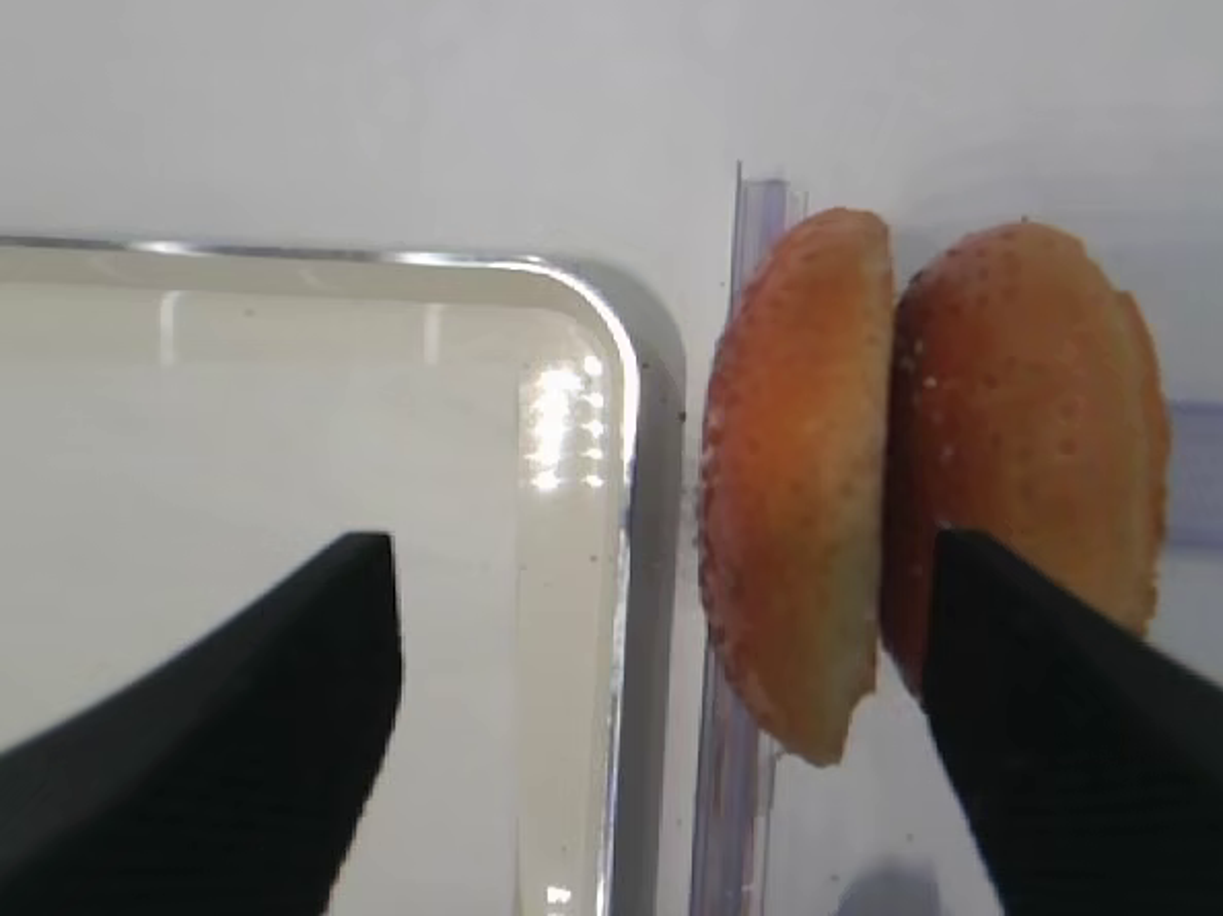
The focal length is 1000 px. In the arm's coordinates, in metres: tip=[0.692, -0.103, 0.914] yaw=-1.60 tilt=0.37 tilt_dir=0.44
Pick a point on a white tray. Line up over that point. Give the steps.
White tray: at (217, 410)
Going straight down, the gripper lands at: (695, 544)
Gap right in the picture ≈ -0.135 m
Gap up in the picture ≈ 0.012 m
Picture right, in the arm's axes = (cos(yaw), sin(yaw)) = (cos(-1.60), sin(-1.60)) = (-0.029, -1.000)
Picture up, in the arm's axes = (-sin(yaw), cos(yaw)) = (1.000, -0.029)
Move = gap right × picture right + gap up × picture up = -0.135 × (-0.029, -1.000) + 0.012 × (1.000, -0.029) = (0.016, 0.135) m
Goal = tip + move = (0.692, -0.103) + (0.016, 0.135) = (0.708, 0.032) m
Distance to move = √(0.016² + 0.135²) = 0.136 m
Lined up before moving (within 0.02 m)? 0.136 ≥ 0.02, so no
